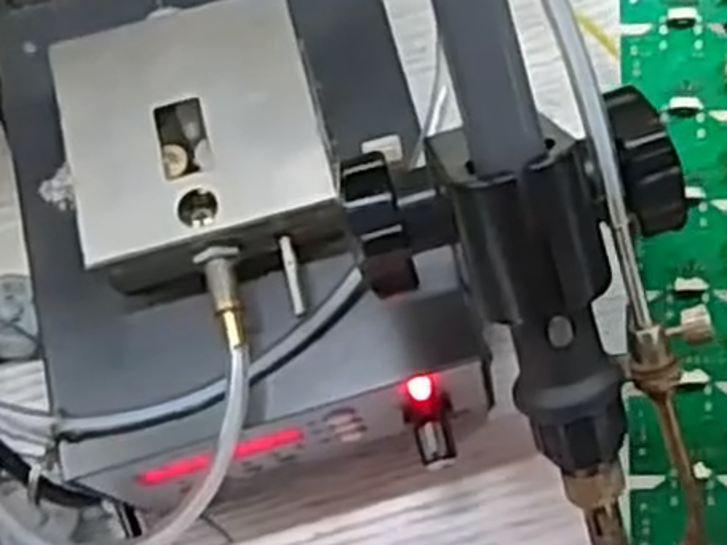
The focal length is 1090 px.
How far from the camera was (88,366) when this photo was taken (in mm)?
298

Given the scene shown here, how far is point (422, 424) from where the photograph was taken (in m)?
0.309

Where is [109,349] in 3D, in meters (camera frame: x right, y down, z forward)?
(-0.066, 0.020, 0.301)

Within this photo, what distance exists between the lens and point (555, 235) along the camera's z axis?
0.204 meters

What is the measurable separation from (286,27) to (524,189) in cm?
11.8

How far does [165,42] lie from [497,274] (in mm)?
136

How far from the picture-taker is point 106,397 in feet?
0.965

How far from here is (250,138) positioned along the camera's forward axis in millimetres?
286

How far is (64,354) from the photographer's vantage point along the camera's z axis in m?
0.301

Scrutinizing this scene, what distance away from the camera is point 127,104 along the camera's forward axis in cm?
29.2

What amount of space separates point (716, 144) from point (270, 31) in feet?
0.398

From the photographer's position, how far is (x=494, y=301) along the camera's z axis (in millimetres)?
210

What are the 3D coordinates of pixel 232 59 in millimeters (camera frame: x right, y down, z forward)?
(-34, -56, 293)

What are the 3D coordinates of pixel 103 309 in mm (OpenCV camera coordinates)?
(-69, 10, 307)

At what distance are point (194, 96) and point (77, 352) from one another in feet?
0.243

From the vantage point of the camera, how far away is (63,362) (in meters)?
0.300
